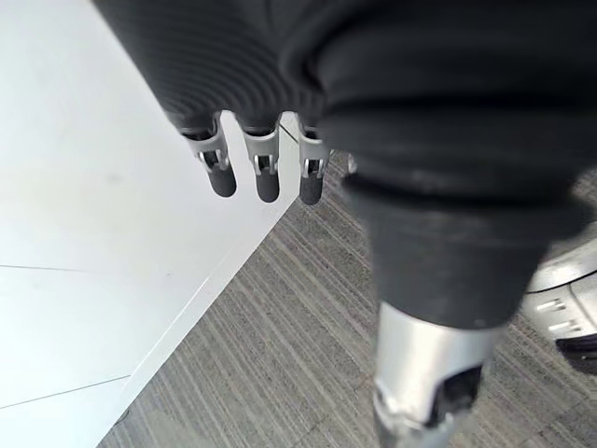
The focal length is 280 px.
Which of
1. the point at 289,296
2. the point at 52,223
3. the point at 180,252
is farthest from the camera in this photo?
the point at 289,296

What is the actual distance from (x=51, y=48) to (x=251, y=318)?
1.897 ft

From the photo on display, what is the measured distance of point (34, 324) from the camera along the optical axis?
46.3 cm

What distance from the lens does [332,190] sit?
25.66 inches

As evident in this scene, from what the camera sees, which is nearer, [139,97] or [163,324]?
[139,97]

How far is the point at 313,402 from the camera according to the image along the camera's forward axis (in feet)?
1.936

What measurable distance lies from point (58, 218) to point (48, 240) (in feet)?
0.133

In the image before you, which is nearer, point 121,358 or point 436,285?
point 436,285

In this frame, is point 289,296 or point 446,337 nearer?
point 446,337

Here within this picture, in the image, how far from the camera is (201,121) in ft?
0.341

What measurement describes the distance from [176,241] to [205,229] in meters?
0.058

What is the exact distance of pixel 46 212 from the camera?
364 millimetres

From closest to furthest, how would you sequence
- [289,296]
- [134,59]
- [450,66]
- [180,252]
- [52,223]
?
[450,66] < [134,59] < [52,223] < [180,252] < [289,296]

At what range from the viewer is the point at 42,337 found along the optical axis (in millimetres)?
489

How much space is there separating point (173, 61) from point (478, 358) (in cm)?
11.1

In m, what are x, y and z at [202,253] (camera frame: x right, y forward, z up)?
(-0.221, 0.600, -0.047)

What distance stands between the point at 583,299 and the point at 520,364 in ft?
1.375

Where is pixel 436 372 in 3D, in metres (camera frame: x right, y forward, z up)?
(0.037, 0.080, -0.040)

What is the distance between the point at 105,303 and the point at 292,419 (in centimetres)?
44.1

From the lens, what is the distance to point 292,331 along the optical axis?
2.079ft

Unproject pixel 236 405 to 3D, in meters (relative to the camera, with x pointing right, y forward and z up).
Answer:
(-0.164, 0.657, -0.407)

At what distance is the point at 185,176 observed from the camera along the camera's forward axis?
18.19 inches

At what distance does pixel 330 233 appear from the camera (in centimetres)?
63.7
